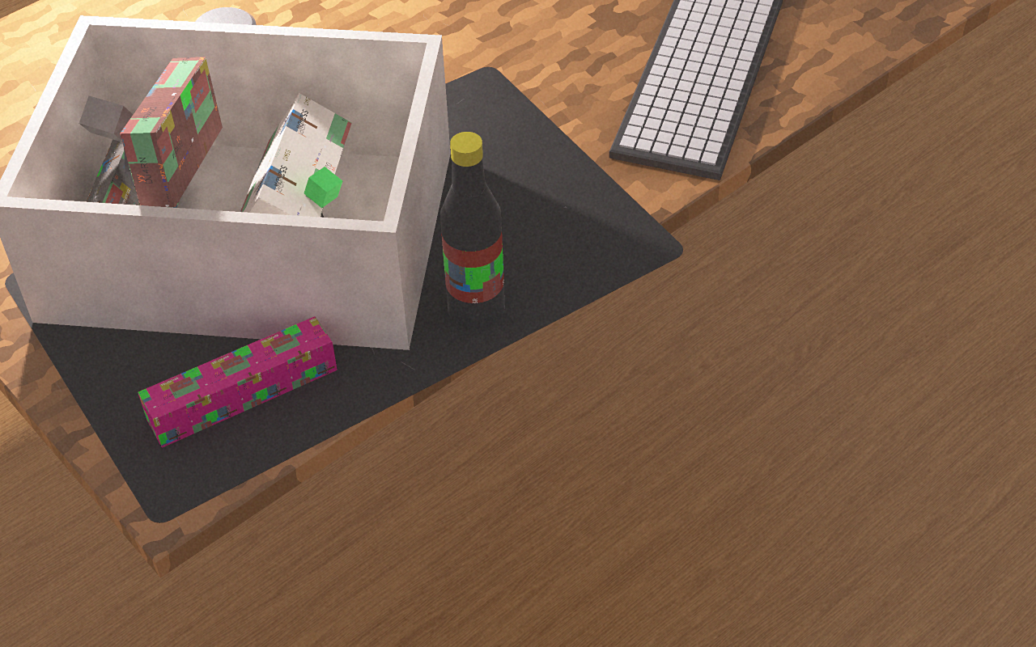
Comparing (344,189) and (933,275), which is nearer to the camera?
(344,189)

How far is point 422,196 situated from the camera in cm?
160.6

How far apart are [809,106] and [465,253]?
535mm

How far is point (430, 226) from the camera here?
1.681m

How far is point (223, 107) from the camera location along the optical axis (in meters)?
1.757

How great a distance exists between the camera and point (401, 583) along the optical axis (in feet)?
7.797

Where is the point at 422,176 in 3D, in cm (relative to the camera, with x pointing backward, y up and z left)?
(-160.2, 15.2, 9.8)

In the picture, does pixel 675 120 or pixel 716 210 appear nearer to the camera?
pixel 675 120

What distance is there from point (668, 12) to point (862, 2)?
9.82 inches

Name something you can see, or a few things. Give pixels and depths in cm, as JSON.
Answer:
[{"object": "cube", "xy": [323, 187], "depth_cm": 155.8}, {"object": "bottle", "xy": [472, 239], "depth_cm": 151.0}]

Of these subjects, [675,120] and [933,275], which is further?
[933,275]

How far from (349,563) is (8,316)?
900 mm

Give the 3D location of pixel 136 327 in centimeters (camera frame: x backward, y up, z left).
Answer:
(-161.5, -0.5, 39.7)

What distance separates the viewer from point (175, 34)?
66.33 inches

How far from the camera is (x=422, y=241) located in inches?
64.05

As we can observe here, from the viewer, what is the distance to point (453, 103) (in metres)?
1.847

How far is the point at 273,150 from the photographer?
1620 mm

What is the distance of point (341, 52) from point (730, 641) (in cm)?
110.6
